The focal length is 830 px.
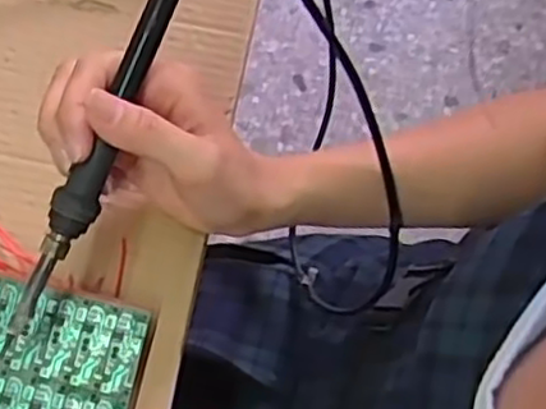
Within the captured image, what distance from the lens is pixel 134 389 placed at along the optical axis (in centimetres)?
41.7

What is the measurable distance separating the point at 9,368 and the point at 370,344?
0.749 feet

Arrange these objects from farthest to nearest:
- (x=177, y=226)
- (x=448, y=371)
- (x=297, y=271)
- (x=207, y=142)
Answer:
(x=297, y=271) → (x=177, y=226) → (x=207, y=142) → (x=448, y=371)

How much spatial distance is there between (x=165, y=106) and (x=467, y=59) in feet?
3.35

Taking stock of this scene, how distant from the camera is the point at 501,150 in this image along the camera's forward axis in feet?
1.60

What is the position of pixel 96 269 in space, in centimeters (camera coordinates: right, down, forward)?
(-9.6, 3.5, 44.2)

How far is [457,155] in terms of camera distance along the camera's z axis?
1.576 ft

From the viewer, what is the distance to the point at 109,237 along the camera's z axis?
449 mm

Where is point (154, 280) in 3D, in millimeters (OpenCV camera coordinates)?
(-64, 41, 444)

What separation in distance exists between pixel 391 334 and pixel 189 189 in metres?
0.20

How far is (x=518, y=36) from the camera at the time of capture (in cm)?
135.6

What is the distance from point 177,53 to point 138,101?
0.10 meters

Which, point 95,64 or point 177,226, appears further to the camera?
point 177,226

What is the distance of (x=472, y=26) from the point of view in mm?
1349

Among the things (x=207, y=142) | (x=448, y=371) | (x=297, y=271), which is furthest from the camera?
(x=297, y=271)

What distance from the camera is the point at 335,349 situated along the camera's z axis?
0.58m

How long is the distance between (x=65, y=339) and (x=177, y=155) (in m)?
0.12

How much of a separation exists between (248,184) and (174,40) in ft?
0.41

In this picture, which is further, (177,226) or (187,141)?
(177,226)

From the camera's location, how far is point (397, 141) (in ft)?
1.55

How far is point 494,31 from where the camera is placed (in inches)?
53.31

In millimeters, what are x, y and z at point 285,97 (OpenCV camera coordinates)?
(17, -161, 1273)
